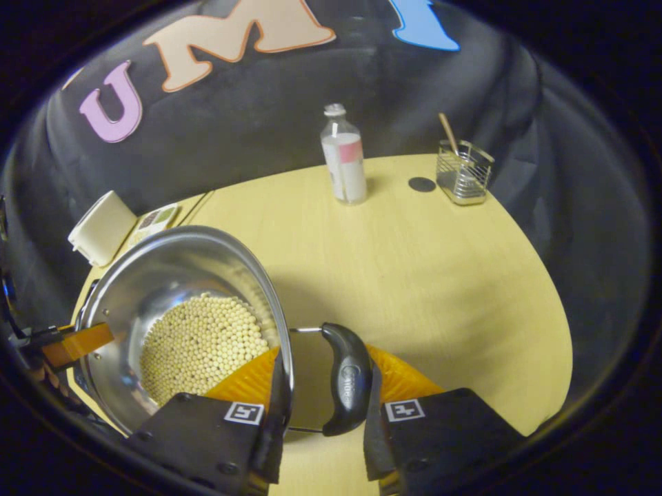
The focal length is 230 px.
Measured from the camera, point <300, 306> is 0.276 metres away.
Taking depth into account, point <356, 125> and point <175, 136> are 0.434 metres apart.
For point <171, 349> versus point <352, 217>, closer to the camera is point <171, 349>.
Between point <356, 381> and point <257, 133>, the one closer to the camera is point <356, 381>.
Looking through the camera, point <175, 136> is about 0.373 metres away.
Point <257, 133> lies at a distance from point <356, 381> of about 0.522 metres.
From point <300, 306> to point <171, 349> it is 0.176 metres.
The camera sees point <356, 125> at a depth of 0.421 metres.
